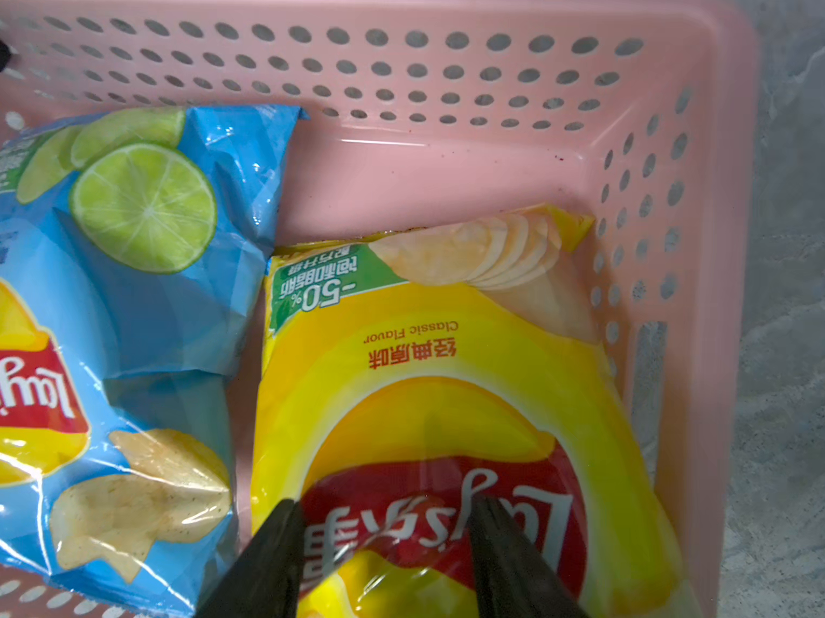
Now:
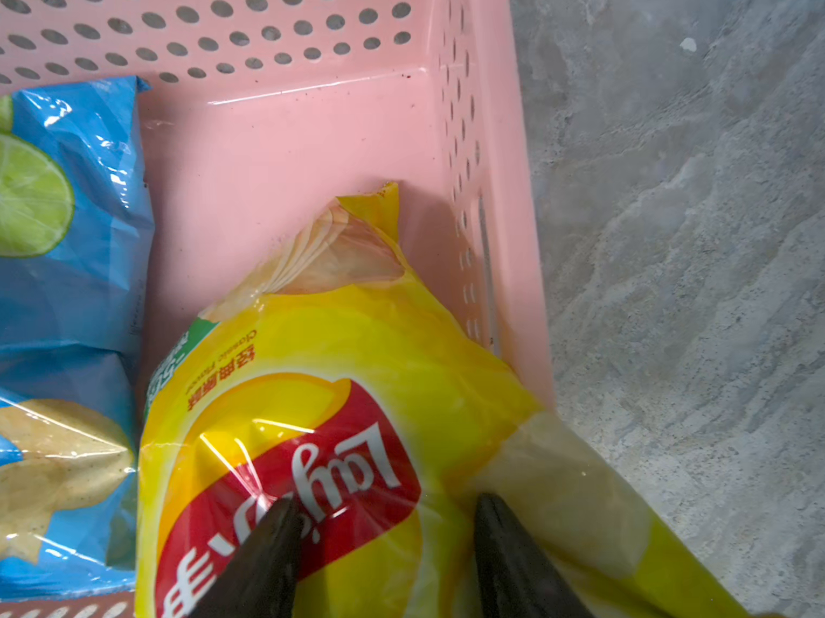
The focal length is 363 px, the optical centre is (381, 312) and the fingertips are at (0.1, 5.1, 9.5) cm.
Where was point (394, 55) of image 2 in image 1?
[556, 138]
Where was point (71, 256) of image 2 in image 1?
[203, 276]
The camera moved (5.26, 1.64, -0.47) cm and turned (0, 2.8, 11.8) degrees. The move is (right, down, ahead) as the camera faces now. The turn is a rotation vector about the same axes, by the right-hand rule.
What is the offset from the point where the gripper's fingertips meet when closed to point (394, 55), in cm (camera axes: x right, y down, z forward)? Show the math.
In image 1: (556, 138)
Lens distortion: small
With the camera's turn undone = (556, 138) rotated by (0, -2.8, -11.8) degrees = (497, 112)
Disparity in x = 497 - 394 = 103 px
Pixels from centre = 497 - 381 = 116 px
Depth = (focal length · move right - pixels from centre · move ahead) / disparity = (363 · 5.26 - 116 · (-0.47)) / 103 = (1909.38 - (-54.52)) / 103 = 1963.9 / 103 = 19.1 cm
Right of the camera ≈ 0.7 cm
Down from the camera ≈ -12.7 cm
Offset = (right, down, depth) - fingertips = (0.7, -12.7, 19.1) - (0.1, 5.1, 9.5) = (0.6, -17.8, 9.6) cm
Would closing now pinch that exact spot? no
